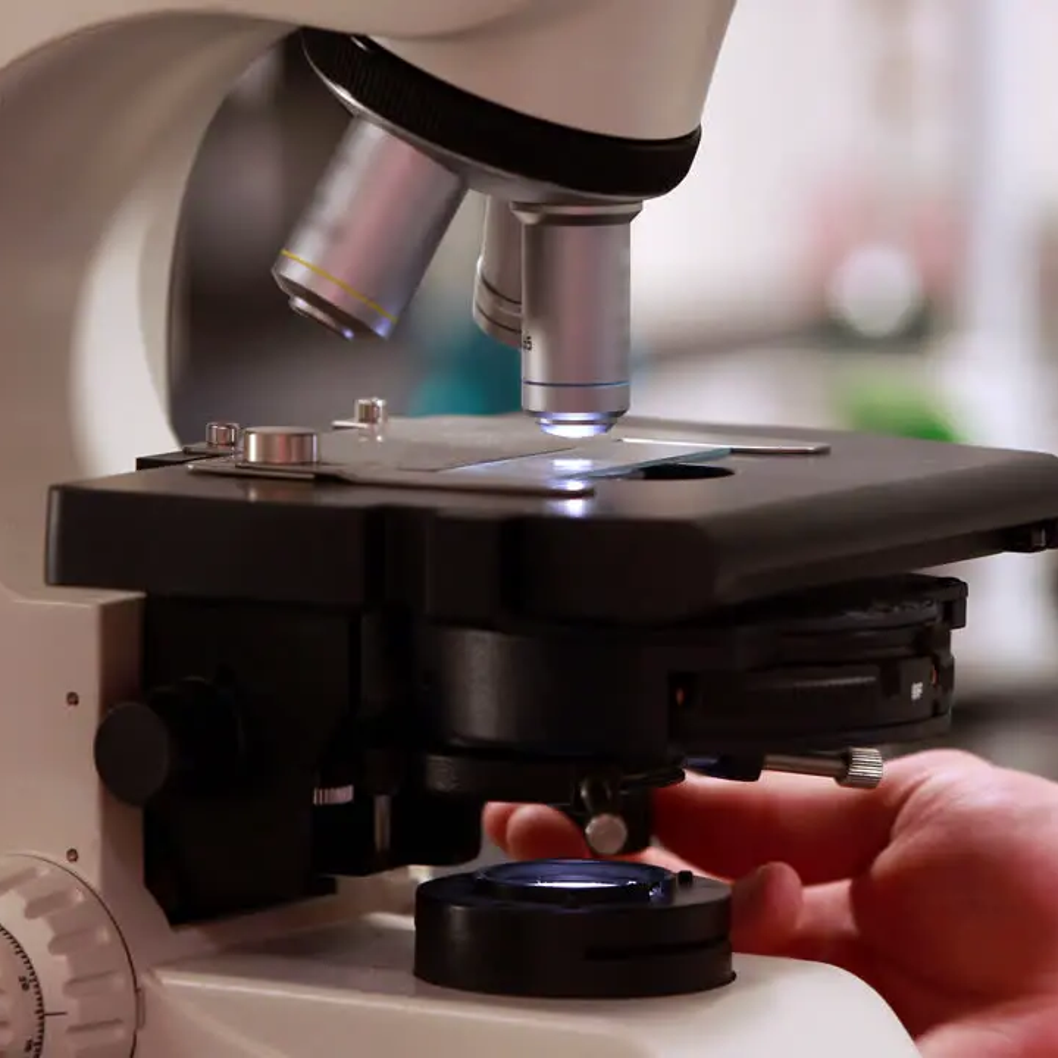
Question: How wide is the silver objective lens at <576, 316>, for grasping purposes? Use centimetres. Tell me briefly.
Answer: 1.7 cm, roughly.

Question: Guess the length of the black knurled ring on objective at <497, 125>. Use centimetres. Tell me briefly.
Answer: 6.4 cm.

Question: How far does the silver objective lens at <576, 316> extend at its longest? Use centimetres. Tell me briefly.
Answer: Around 3.7 cm, longest side.

